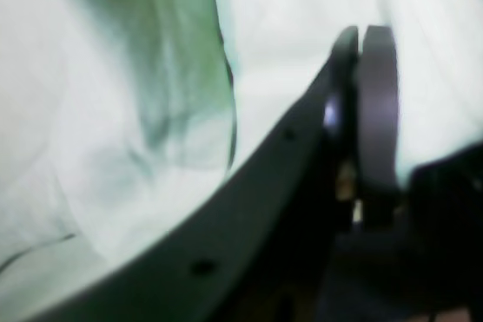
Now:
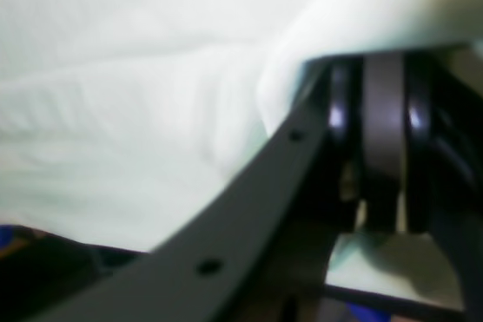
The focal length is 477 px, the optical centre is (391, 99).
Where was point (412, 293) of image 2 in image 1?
hidden
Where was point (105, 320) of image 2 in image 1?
on the gripper
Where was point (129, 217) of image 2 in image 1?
out of view
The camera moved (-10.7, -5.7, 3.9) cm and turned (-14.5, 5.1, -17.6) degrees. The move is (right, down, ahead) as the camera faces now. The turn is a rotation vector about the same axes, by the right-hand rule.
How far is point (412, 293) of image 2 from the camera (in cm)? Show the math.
In image 1: hidden, so can't triangulate
Depth ~ 15.9 cm
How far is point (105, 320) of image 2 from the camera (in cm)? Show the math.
In image 1: it moves with the camera, so can't triangulate
Depth ~ 5.0 cm
